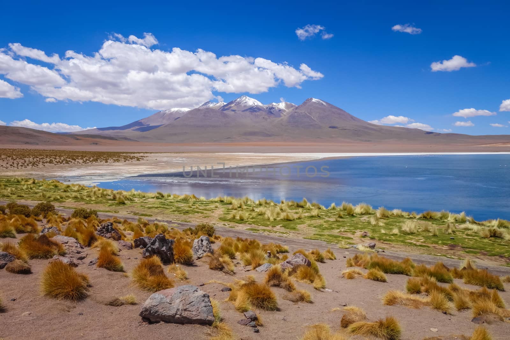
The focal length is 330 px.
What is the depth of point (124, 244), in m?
8.234
